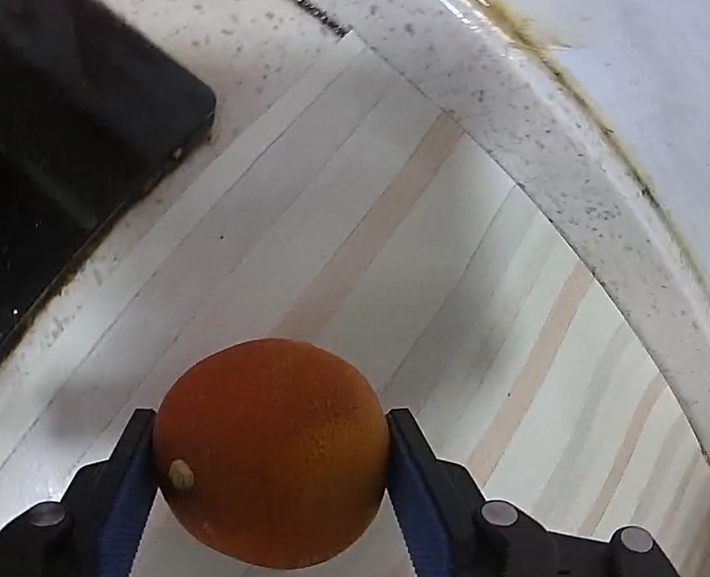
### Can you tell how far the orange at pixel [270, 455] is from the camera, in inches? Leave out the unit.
3.7

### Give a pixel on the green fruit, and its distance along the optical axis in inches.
No green fruit in this image.

